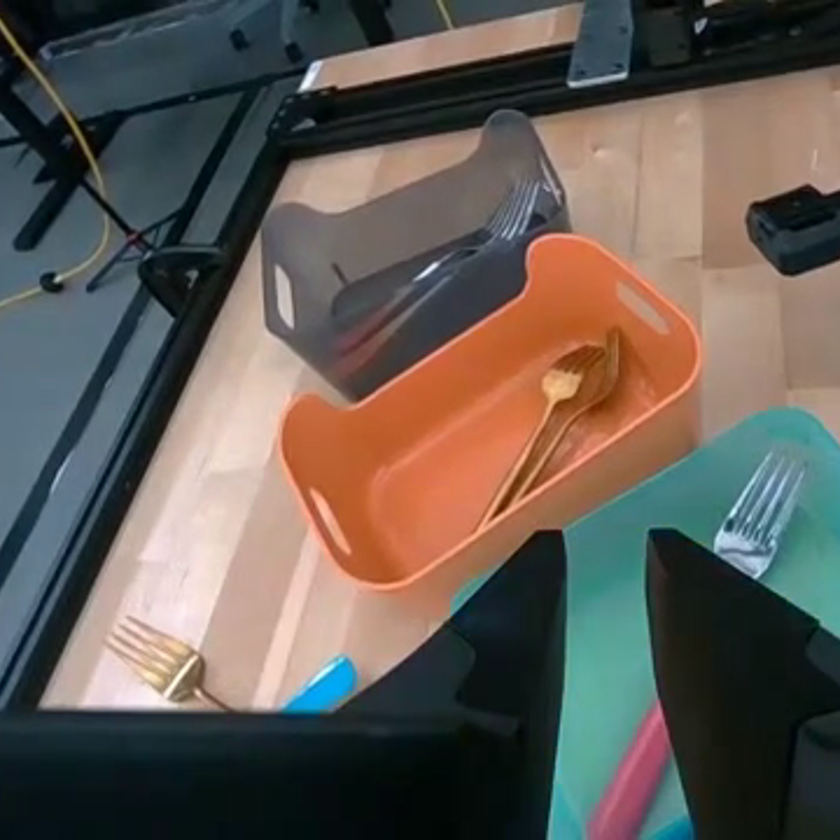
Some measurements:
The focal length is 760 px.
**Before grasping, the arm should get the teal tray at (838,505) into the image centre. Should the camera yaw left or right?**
Right.

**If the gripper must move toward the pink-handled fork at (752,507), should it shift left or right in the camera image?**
Right.

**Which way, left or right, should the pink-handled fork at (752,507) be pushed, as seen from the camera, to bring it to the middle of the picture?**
Left.

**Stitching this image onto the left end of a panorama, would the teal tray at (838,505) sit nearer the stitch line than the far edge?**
Yes.

